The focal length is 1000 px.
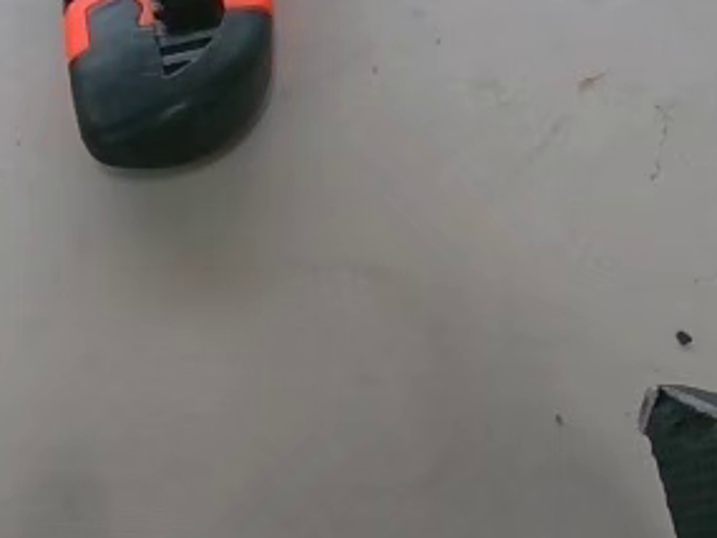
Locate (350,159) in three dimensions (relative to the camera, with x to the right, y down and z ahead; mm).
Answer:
(-2, -17, 159)

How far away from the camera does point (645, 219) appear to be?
0.513 ft

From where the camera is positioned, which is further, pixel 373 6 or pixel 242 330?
pixel 373 6

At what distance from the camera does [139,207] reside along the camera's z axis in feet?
0.50

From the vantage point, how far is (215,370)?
14.0cm

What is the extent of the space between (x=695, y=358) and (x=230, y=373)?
0.213ft

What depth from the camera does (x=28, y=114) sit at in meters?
0.16

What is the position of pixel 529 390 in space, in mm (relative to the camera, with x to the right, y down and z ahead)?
(23, 17, 141)

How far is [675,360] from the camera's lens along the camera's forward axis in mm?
145

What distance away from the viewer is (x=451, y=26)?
0.574 feet

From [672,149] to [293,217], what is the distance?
0.06m

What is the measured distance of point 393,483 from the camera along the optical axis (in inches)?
5.22

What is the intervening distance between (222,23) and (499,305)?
0.195 ft

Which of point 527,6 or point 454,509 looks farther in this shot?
point 527,6

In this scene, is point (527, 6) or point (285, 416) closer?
point (285, 416)

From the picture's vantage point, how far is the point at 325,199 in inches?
6.10

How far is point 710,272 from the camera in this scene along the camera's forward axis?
152 mm

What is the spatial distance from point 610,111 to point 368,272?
1.88 inches

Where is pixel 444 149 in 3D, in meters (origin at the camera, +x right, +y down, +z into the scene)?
(0.013, -0.018, 0.161)
